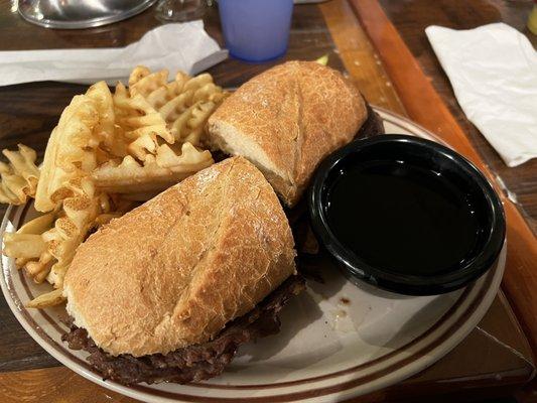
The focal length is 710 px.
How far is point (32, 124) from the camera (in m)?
0.441
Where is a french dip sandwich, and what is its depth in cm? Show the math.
Location: (183, 278)
Edges: (89, 351), (280, 206)
Apparent size = √((280 − 89)² + (351 − 206)²) = 240 px
Actual size ≈ 10.0 cm
Distance = focal length × actual size ÷ apparent size = 710 × 10.0 ÷ 240 = 29.6 cm
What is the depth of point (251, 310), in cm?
30.7
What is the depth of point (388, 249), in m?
0.328
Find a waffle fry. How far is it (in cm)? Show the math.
Location: (151, 170)
Edges: (95, 182), (212, 157)
Apparent size = √((212 − 95)² + (182 − 157)²) = 120 px
Actual size ≈ 5.6 cm
Distance = focal length × actual size ÷ apparent size = 710 × 5.6 ÷ 120 = 33.1 cm
